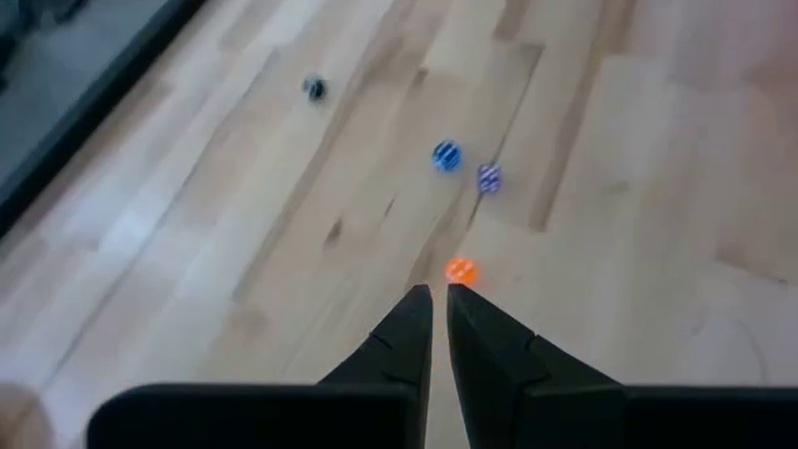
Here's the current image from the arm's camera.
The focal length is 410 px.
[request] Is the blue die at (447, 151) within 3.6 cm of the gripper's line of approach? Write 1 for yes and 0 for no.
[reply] 1
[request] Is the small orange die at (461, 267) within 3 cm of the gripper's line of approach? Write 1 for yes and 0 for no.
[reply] 0
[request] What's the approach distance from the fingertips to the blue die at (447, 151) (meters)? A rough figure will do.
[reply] Roughly 0.18 m ahead of the tips.
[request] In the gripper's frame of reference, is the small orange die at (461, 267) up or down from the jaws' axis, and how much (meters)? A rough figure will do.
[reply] Move 0.05 m down.
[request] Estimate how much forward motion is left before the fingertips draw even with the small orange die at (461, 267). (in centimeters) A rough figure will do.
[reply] Estimated 12 cm.
